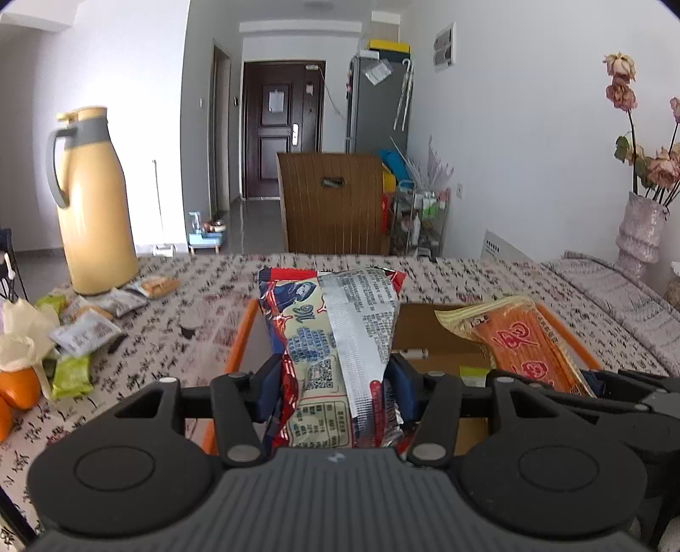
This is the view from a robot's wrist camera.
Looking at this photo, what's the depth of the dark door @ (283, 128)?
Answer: Roughly 407.7 centimetres.
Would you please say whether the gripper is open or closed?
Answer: The gripper is closed around a packet.
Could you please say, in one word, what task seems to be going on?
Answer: Packing
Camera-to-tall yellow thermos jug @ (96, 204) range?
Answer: Roughly 37.4 centimetres.
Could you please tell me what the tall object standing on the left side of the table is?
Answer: A yellow thermos jug
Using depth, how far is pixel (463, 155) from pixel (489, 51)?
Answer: Roughly 66.9 centimetres in a straight line.
